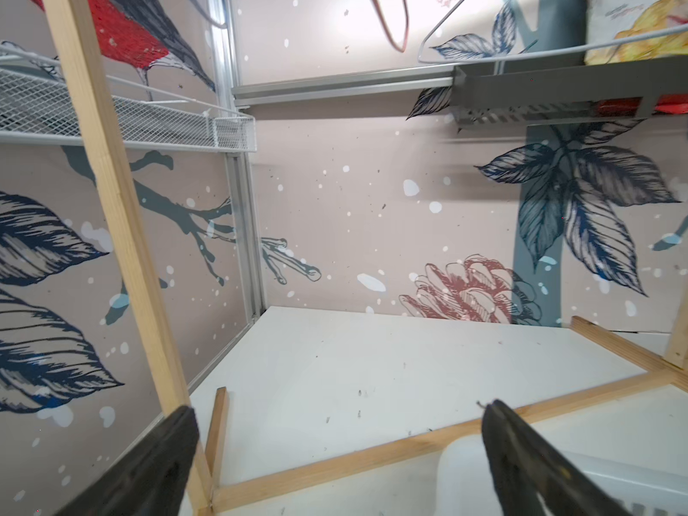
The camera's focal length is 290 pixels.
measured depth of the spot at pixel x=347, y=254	63.5cm
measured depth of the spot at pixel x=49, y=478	29.7cm
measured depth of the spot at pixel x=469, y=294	60.8cm
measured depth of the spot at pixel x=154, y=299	19.5cm
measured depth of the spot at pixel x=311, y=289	66.7cm
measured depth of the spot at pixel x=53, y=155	29.2cm
